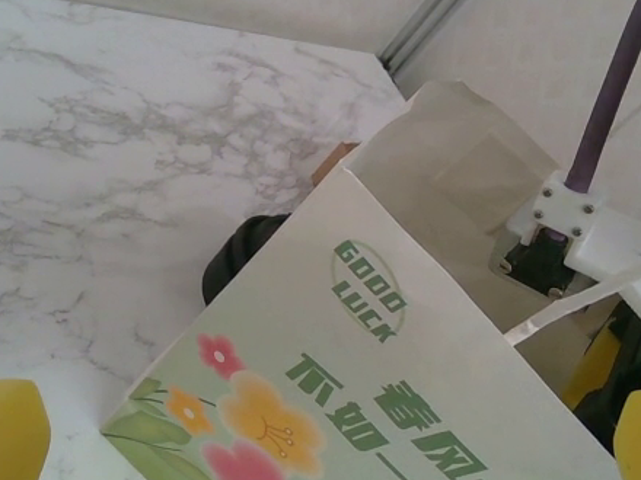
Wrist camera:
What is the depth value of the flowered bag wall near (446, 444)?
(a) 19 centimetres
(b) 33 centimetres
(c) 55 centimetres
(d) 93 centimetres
(a)
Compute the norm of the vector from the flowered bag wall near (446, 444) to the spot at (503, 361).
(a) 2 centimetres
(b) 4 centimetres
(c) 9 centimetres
(b)
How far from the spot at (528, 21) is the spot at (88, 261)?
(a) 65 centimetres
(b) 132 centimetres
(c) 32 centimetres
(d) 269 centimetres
(a)
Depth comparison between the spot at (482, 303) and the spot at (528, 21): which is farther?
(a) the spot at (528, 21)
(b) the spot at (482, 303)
(a)
